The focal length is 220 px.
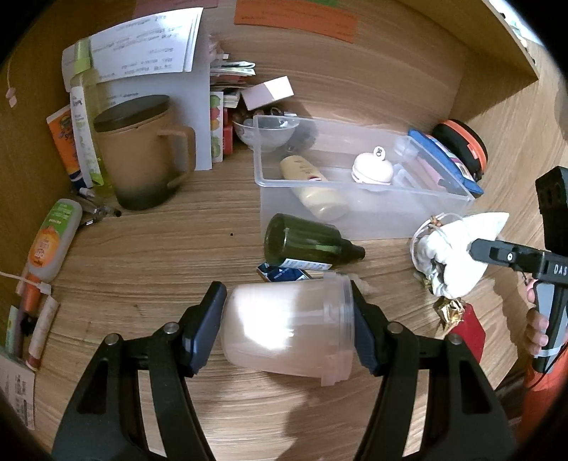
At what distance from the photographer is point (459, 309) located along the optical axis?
0.505ft

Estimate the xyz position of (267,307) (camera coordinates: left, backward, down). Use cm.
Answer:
(0.7, -9.8, 3.7)

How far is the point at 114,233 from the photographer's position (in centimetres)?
18.7

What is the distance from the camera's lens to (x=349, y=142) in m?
0.298

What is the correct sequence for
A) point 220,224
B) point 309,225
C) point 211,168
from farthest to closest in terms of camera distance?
point 211,168, point 220,224, point 309,225

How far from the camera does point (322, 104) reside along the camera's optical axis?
360 millimetres

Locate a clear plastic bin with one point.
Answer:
(355, 216)

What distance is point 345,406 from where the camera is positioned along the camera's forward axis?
111 mm

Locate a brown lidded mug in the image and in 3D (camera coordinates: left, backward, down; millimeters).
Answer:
(142,156), at (137, -171, -70)

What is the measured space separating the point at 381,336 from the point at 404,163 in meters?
0.339

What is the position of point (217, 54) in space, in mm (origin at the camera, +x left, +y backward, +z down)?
(87, -209, -230)

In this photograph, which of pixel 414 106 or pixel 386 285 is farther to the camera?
pixel 414 106

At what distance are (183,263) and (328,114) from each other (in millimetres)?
368

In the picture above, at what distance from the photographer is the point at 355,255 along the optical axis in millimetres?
194

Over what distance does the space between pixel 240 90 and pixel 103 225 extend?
25.5 centimetres

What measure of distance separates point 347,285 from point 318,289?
0.014m

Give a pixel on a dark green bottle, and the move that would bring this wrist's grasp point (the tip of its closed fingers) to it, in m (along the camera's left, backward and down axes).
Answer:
[309, 245], offset (-0.020, -0.030, -0.023)

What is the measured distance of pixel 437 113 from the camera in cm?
38.2

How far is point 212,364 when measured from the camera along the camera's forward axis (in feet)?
0.411

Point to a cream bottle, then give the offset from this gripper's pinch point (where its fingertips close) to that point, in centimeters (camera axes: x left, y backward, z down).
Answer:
(299, 170), offset (-1.9, -12.4, -10.5)

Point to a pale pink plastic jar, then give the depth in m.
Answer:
[288,333], 0.090 m

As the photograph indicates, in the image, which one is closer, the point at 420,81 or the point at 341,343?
the point at 341,343
